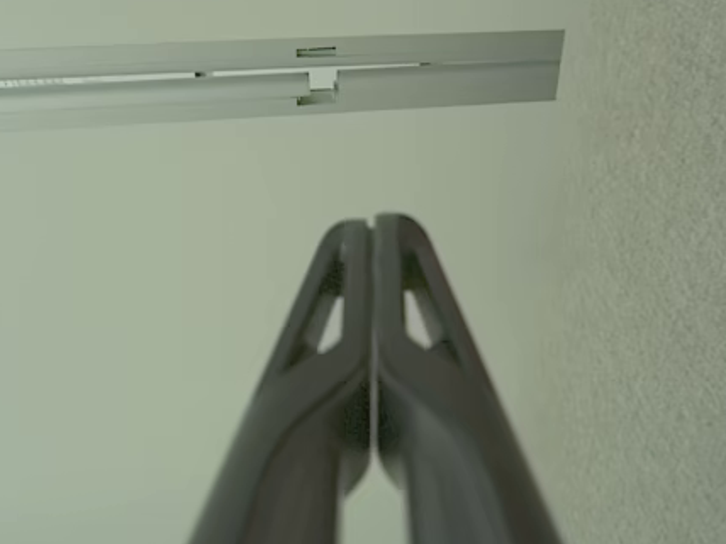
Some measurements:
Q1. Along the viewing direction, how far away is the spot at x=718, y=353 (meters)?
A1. 0.259 meters

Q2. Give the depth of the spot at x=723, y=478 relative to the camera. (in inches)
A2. 10.4 inches

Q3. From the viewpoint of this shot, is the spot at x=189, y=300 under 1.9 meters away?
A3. yes

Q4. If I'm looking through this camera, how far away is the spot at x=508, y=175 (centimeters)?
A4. 83.2 centimeters

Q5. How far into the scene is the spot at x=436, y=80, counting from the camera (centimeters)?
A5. 76.2 centimeters

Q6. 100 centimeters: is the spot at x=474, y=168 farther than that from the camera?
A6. no

